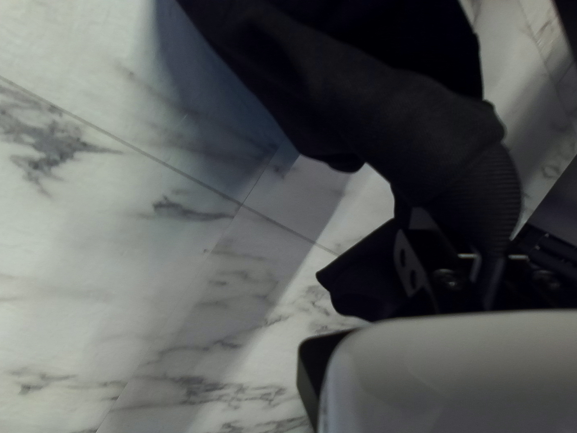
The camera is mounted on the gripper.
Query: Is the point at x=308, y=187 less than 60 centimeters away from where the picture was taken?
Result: yep
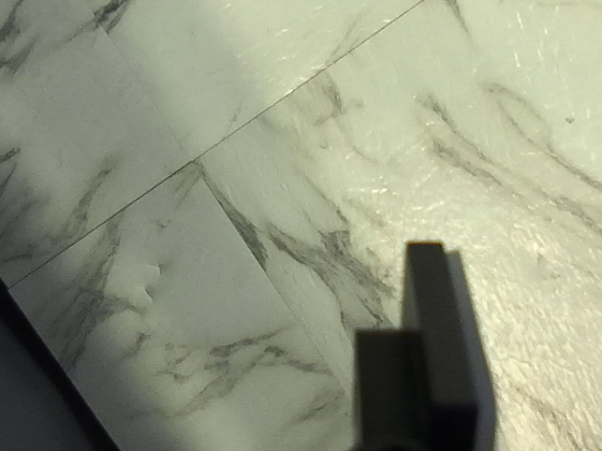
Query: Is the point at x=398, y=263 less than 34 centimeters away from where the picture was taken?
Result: nope
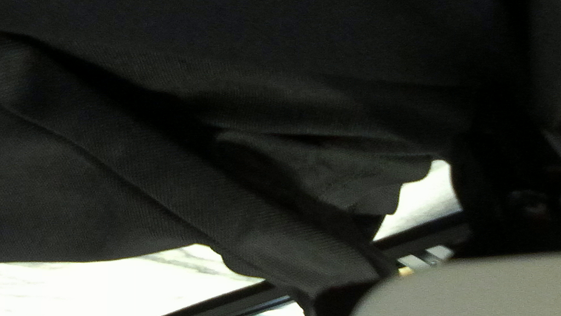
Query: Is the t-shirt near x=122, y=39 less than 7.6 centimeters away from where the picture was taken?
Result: nope
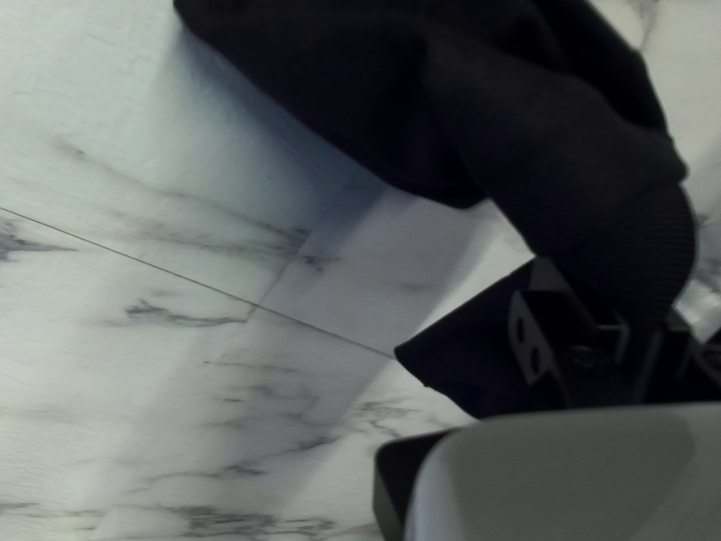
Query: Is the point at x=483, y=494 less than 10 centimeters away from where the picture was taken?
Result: yep
